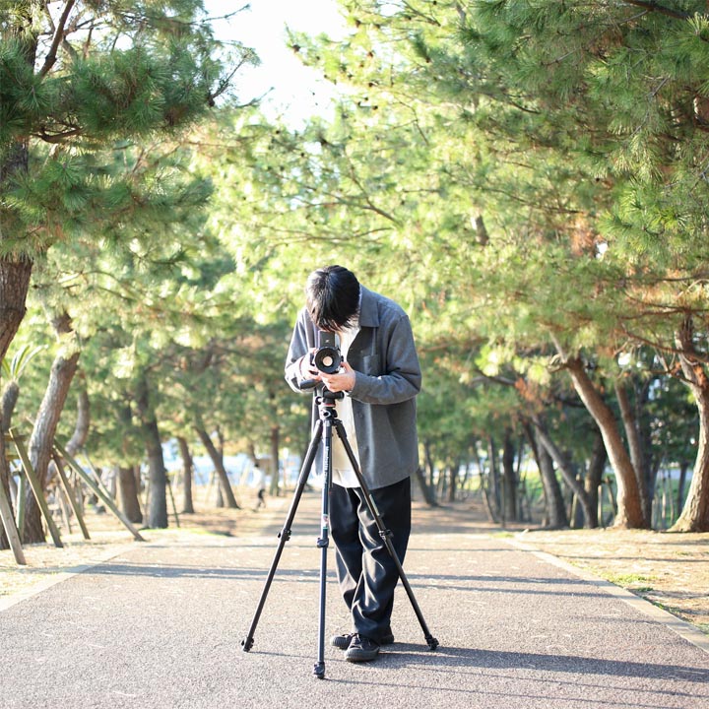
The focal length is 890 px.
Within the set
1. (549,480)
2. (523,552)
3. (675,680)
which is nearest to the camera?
(675,680)

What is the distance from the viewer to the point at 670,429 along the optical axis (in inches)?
820

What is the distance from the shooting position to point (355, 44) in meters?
9.09

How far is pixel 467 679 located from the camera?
335cm

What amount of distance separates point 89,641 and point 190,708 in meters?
1.14

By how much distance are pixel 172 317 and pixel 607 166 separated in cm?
564

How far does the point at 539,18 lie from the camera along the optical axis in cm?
491

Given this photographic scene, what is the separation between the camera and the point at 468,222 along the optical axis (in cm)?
1037

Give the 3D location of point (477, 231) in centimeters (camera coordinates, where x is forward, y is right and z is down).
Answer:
(1011, 140, -140)

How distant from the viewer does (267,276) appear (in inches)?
456

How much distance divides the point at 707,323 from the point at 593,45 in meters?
3.50

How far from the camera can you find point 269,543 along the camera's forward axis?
29.9 ft

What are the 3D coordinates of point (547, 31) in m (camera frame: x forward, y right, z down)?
(5.00, 1.09, -1.83)

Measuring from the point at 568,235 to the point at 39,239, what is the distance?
197 inches

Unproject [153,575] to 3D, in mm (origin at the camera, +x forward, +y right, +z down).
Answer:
(6219, -1414, 1553)

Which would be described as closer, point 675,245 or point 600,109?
point 675,245

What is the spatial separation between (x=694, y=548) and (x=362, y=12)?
6.05m

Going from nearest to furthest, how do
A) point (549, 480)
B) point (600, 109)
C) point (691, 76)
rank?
point (691, 76), point (600, 109), point (549, 480)

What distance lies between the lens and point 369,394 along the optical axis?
145 inches

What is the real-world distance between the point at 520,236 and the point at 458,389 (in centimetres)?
1053

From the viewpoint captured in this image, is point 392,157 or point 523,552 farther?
point 392,157

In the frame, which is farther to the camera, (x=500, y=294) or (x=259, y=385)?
(x=259, y=385)

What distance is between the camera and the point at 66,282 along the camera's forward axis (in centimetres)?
925
